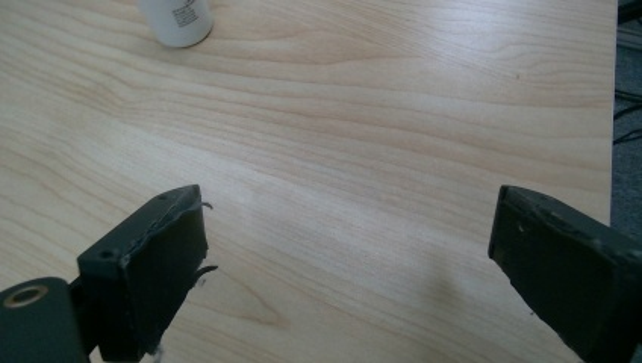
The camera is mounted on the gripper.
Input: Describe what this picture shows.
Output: A light wood-grain tabletop is seen between two dark gripper fingers, with the lower part of a white container at the top left and some dark cables beyond the right edge of the table.
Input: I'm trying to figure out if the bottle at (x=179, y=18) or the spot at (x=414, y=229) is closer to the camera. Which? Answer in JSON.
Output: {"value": "spot at (x=414, y=229)"}
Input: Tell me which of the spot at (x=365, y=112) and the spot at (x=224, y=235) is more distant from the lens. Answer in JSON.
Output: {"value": "spot at (x=365, y=112)"}
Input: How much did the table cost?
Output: I can't tell from the photo.
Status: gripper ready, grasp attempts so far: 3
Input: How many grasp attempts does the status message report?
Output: 3 attempts
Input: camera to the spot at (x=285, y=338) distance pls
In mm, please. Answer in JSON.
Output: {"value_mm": 107}
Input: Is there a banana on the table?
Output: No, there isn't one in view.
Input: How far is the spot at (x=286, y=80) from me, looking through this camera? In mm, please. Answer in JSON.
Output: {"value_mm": 154}
